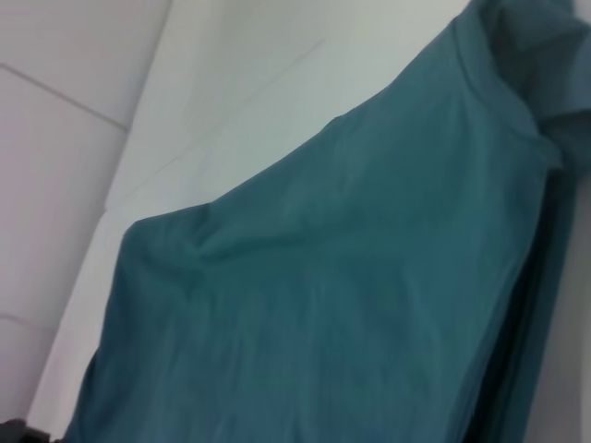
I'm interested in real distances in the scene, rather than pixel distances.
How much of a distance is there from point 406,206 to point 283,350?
12.0cm

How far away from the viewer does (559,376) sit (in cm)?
21.6

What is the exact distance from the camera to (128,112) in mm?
1078

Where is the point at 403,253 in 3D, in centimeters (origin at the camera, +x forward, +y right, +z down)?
(30.6, 5.6, 1.6)

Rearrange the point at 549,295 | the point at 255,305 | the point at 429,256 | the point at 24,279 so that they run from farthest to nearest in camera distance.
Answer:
the point at 24,279 → the point at 255,305 → the point at 429,256 → the point at 549,295

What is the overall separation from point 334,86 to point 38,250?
0.691 m

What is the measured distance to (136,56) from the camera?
43.60 inches

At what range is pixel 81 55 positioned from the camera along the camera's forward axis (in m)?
1.043

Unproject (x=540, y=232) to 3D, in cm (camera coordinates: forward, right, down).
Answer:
(24.7, 10.5, 0.3)

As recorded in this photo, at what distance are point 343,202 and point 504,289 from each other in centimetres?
14.4

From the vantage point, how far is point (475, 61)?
1.010ft

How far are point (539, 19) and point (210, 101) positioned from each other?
49.8 cm

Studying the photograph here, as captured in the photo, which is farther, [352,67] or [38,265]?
[38,265]

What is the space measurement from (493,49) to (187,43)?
0.727 m

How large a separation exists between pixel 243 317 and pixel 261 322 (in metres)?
0.029

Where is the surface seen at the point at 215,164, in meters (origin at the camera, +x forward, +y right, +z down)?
(0.615, -0.094, -0.066)

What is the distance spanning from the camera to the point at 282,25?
24.41 inches

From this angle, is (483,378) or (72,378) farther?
(72,378)

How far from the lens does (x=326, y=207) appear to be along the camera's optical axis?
0.377 meters

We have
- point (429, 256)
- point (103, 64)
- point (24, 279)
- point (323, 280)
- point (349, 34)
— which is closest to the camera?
point (429, 256)

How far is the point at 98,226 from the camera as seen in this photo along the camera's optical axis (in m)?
0.957

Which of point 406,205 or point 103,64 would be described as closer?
point 406,205

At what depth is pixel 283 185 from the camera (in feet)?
1.464
